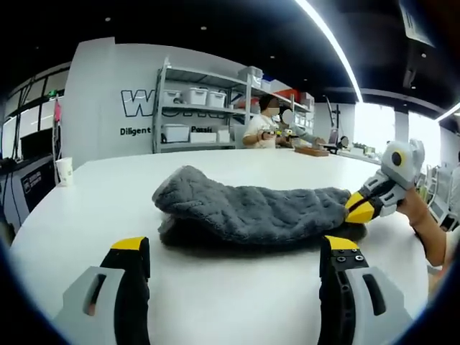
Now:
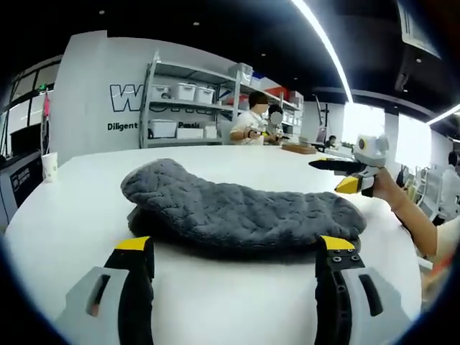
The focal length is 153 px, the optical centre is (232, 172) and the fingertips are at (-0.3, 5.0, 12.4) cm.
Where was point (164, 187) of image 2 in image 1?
[198, 195]
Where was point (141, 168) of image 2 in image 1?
[173, 177]
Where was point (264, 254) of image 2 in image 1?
[288, 248]
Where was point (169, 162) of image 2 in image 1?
[193, 169]
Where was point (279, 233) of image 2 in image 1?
[305, 225]
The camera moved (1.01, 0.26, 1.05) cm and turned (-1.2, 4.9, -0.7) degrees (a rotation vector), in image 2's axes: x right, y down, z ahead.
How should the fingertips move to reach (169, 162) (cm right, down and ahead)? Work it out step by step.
In image 1: (193, 169)
Lens distortion: small
Without the rotation = (193, 169) rotated by (1.2, -4.9, 0.7) degrees = (179, 165)
Parallax in x = 179 - 169 = 10 px
Pixels from centre = 179 - 232 = -53 px
Depth = (focal length * move right - pixels from centre * move ahead) / parallax = (153 * 1.01 - (-53) * 1.05) / 10 = (154.53 - (-55.65)) / 10 = 210.18 / 10 = 21.0 cm
Right of the camera ≈ -9.2 cm
Down from the camera ≈ -1.4 cm
From the fingertips = (right, down, depth) - fingertips = (-9.2, -1.4, 21.0) - (-0.3, 5.0, 12.4) = (-8.9, -6.4, 8.6) cm
Between the fingers? no
